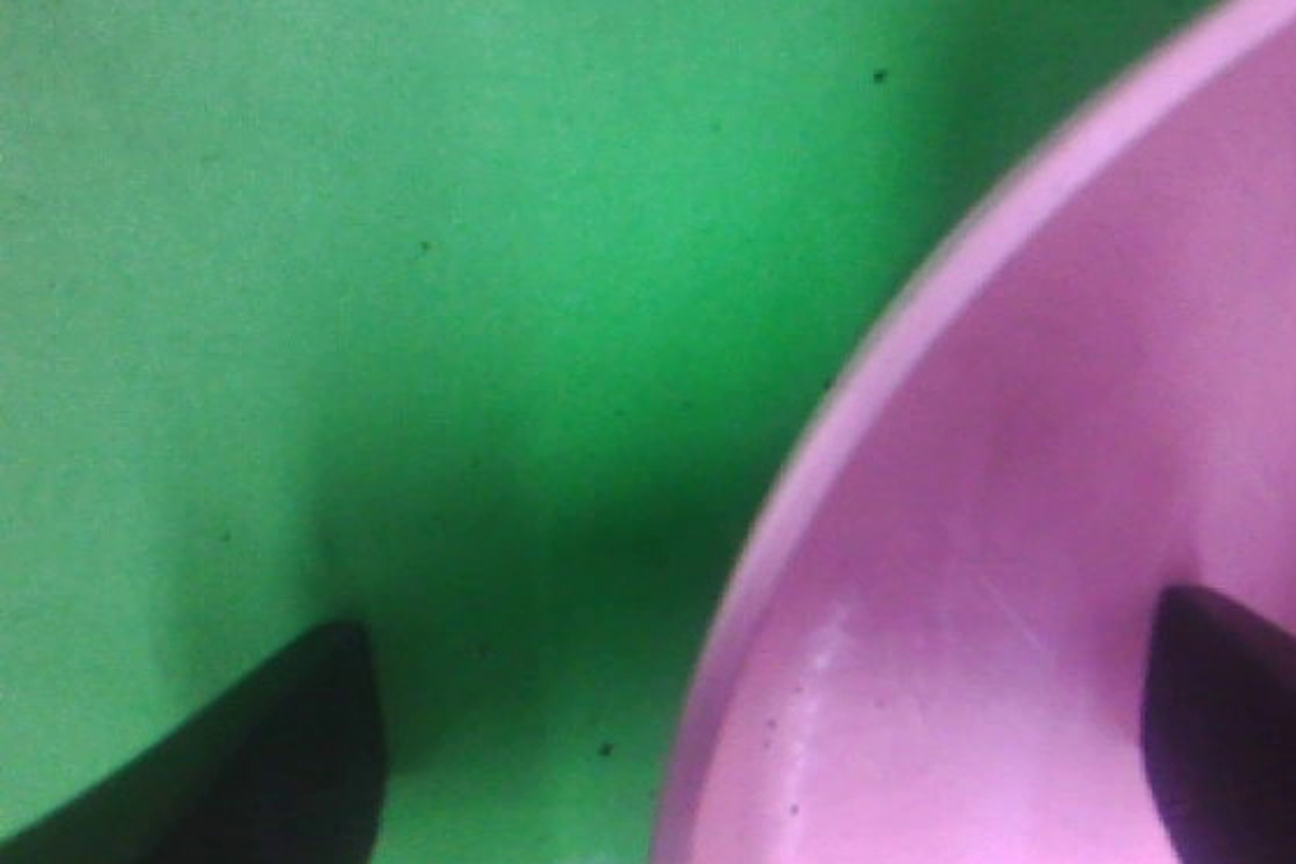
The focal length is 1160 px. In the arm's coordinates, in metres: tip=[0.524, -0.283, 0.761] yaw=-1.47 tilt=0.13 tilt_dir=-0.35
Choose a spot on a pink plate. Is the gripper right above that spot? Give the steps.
Pink plate: at (1118, 382)
Spot straight below the gripper: (747, 687)
Offset right in the image ~ 0.034 m
Offset up in the image ~ 0.035 m
Image right, in the arm's axes = (cos(yaw), sin(yaw)) = (cos(-1.47), sin(-1.47)) = (0.101, -0.995)
Image up, in the arm's axes = (-sin(yaw), cos(yaw)) = (0.995, 0.101)
Move = offset right * image right + offset up * image up = 0.034 * (0.101, -0.995) + 0.035 * (0.995, 0.101) = (0.038, -0.030) m
Target = tip + move = (0.524, -0.283) + (0.038, -0.030) = (0.562, -0.313) m
Length of the move = sqrt(0.038**2 + (-0.030)**2) = 0.048 m
Lined up (within 0.02 m)? 0.048 >= 0.02, so no
